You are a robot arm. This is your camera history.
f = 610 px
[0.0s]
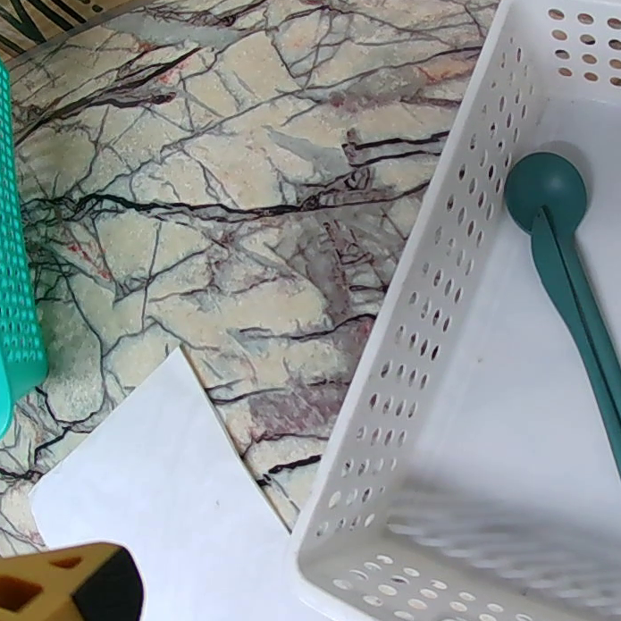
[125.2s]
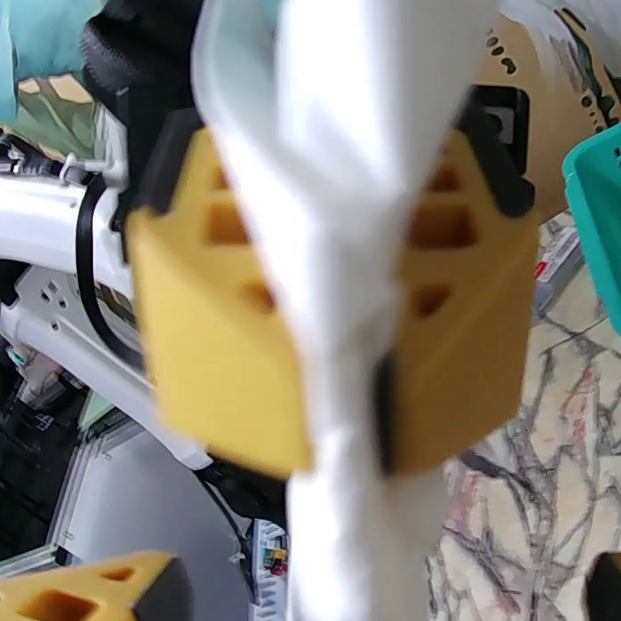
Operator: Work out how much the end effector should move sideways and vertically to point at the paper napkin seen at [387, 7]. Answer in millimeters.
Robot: 3 mm left, then 80 mm up.
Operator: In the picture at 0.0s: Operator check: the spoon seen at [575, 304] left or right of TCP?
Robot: Right.
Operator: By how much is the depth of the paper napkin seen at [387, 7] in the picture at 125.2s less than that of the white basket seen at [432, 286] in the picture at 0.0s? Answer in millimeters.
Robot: 203 mm.
